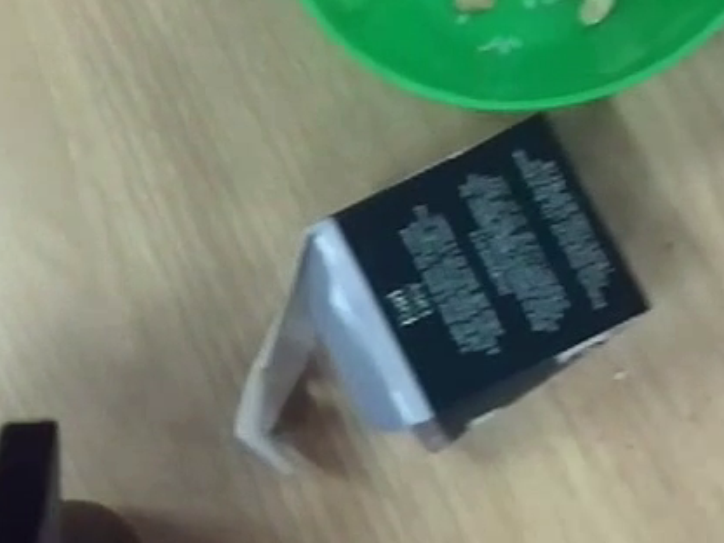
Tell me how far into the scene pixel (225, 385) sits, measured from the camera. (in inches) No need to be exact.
18 inches
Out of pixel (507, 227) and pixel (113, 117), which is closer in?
Pixel (507, 227)
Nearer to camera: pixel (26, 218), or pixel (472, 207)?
Pixel (472, 207)
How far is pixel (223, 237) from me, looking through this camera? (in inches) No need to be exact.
18 inches
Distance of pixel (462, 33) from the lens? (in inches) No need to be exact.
18 inches
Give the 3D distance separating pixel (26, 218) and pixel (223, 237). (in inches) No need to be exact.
3 inches
